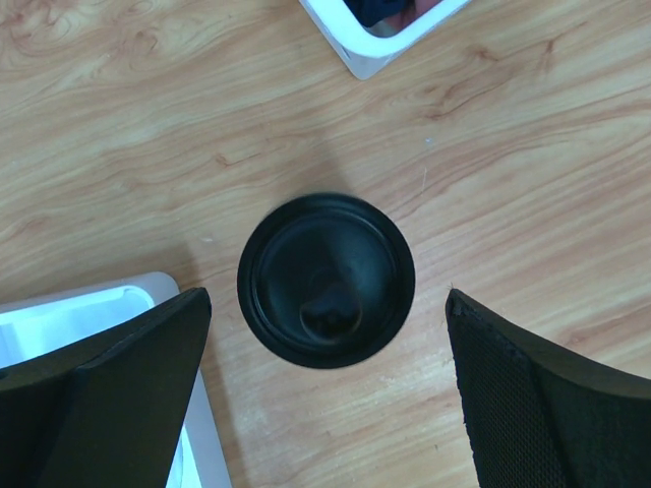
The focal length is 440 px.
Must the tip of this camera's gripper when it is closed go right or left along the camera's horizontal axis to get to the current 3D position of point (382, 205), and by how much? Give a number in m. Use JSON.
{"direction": "right", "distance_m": 0.034}

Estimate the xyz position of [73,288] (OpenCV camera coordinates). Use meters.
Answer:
(-0.145, 0.026, 0.257)

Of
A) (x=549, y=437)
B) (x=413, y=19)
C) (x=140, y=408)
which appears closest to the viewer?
(x=549, y=437)

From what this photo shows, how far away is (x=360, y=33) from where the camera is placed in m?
0.164

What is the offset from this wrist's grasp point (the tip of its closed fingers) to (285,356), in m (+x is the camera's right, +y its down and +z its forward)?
(-0.013, 0.020, 0.003)

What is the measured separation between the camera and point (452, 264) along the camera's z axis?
10.28 inches

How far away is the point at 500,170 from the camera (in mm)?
255

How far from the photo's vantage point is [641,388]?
0.063 meters

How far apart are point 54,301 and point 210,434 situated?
11.4 cm

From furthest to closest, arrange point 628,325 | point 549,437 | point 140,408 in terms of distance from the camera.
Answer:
point 628,325
point 140,408
point 549,437

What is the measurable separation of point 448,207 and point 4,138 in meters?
0.253

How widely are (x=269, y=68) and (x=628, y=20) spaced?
210 mm

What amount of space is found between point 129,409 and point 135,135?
0.620ft

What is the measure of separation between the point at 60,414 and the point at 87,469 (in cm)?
1.6

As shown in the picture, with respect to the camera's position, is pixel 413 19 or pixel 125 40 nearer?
pixel 413 19

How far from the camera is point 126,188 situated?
25.2cm

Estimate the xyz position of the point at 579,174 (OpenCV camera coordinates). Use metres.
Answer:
(0.153, -0.042, 0.256)

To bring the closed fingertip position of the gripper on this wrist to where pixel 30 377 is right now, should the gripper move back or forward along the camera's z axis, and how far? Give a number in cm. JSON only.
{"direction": "back", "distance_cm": 7.2}

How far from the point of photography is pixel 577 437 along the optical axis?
62 mm

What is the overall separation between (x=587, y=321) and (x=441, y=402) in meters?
0.104

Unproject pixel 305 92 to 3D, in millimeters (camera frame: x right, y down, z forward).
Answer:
(-11, -86, 247)

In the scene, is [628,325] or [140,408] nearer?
[140,408]

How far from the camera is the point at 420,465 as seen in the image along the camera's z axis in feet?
0.907

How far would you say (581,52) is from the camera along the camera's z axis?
9.73 inches

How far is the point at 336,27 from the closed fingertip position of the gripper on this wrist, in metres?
0.101

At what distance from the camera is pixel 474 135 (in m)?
0.252

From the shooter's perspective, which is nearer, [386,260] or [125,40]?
[386,260]
